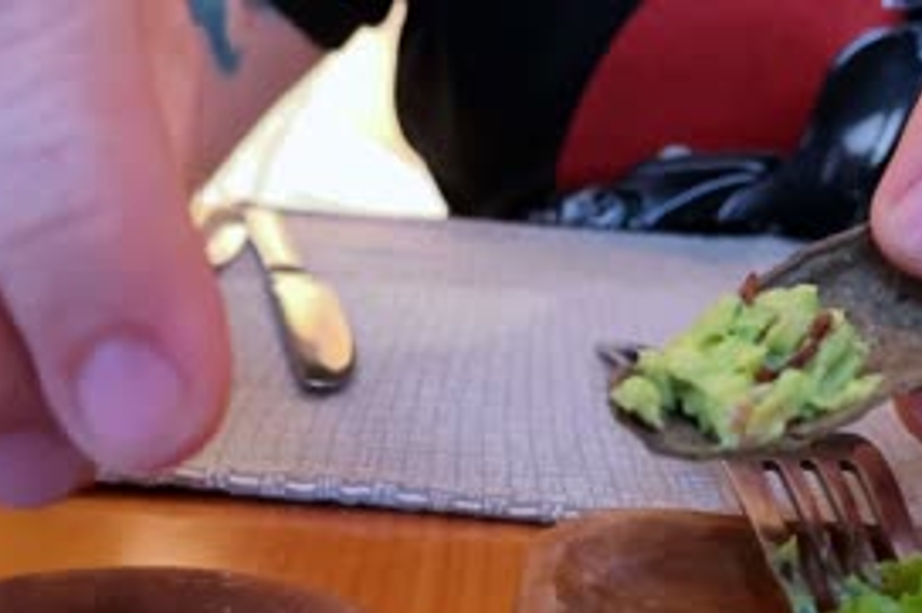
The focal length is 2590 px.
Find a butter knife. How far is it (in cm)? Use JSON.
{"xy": [303, 306], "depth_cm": 80.9}
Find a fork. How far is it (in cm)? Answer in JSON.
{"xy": [825, 516], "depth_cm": 59.9}
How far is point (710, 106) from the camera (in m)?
1.042
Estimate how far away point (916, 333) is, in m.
0.616
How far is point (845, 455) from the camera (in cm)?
61.3
